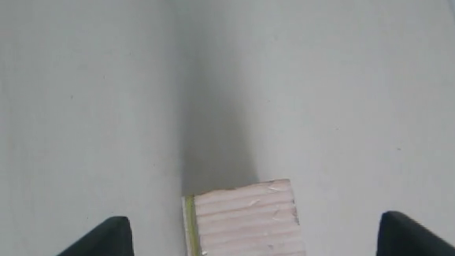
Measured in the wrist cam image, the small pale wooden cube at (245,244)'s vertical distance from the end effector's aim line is 0.041 m down.
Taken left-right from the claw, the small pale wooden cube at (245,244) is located 0.003 m to the left.
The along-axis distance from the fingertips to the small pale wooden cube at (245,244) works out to 0.055 m.
